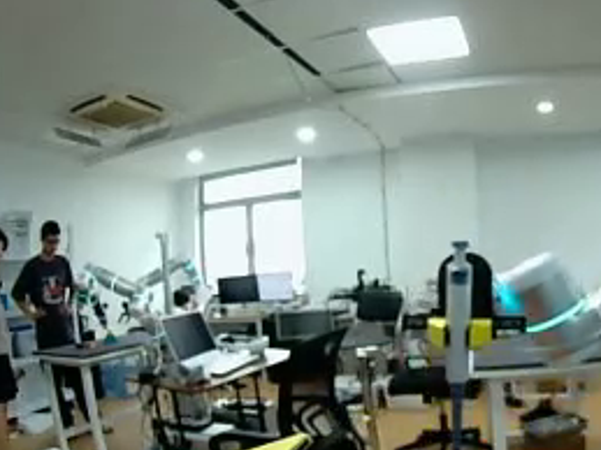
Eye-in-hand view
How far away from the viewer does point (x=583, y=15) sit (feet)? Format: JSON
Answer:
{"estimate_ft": 8.3}
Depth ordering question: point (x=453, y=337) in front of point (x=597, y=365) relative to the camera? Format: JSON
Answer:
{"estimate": true}
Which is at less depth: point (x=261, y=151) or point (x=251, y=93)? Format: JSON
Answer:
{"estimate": "point (x=251, y=93)"}
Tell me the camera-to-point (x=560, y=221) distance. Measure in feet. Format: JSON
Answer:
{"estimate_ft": 15.4}
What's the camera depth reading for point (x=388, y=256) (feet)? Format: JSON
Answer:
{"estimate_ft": 17.7}
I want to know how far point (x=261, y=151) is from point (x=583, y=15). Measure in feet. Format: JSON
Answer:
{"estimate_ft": 12.3}
